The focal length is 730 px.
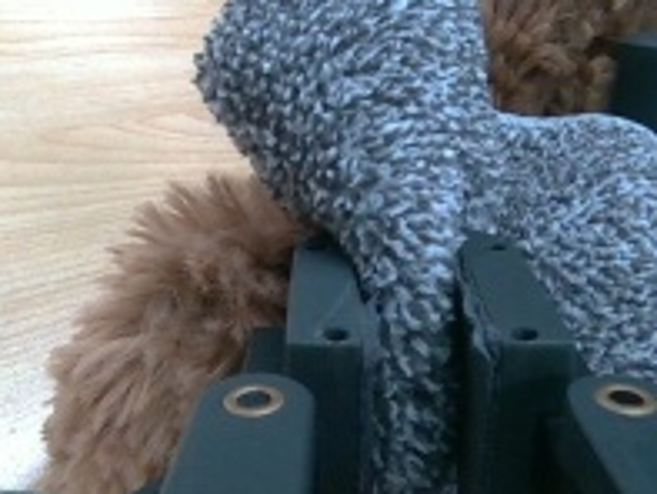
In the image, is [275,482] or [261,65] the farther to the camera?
[261,65]

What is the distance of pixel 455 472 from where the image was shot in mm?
91

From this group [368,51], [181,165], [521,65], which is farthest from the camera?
[181,165]

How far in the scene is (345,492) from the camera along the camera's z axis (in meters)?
0.084

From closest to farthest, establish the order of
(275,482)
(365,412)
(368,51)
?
(275,482)
(365,412)
(368,51)

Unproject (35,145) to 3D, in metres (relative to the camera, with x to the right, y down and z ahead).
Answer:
(-0.098, -0.034, 0.248)

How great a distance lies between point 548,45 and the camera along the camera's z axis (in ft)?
0.573

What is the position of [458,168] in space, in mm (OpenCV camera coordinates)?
(19, -11, 105)

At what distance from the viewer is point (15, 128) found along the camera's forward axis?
249 millimetres

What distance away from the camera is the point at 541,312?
0.086m

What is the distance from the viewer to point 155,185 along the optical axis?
0.860 feet

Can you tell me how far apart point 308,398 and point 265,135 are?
0.053 m

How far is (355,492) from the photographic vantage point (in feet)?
0.274

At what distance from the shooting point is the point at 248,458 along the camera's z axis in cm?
6.6

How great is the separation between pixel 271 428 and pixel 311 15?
0.215ft

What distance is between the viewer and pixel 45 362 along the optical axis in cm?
19.8

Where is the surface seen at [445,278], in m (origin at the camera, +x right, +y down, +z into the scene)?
(0.016, 0.004, 0.098)

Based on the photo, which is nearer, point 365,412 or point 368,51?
point 365,412

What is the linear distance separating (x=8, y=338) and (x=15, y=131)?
83 mm

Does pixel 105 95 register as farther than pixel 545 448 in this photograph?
Yes

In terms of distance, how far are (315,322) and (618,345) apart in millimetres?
47

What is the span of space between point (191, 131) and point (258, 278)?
0.175 meters

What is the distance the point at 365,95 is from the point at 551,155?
0.102 feet
